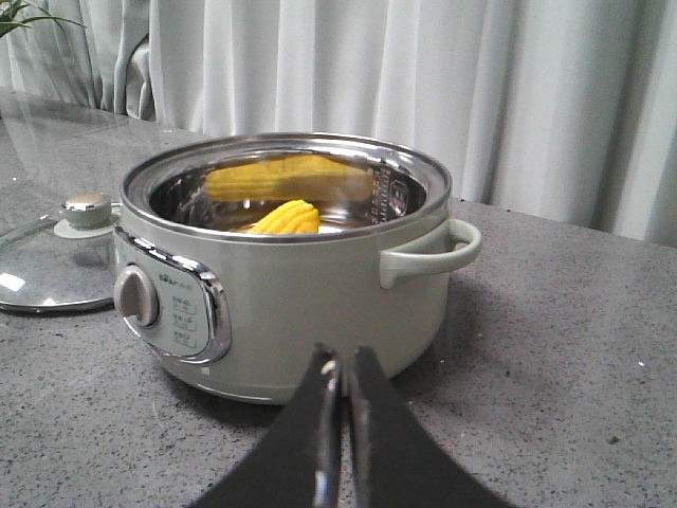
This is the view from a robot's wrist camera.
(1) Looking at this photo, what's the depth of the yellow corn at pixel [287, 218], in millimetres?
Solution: Approximately 406 millimetres.
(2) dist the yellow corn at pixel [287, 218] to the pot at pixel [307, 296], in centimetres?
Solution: Looks like 12.2 centimetres.
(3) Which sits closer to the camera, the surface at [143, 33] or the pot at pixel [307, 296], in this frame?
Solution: That would be the pot at pixel [307, 296].
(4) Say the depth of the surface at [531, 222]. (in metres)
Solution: It's about 0.653 metres away.
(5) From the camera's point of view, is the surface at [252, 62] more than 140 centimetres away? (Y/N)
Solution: N
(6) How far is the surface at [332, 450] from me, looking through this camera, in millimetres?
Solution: Around 81 millimetres.
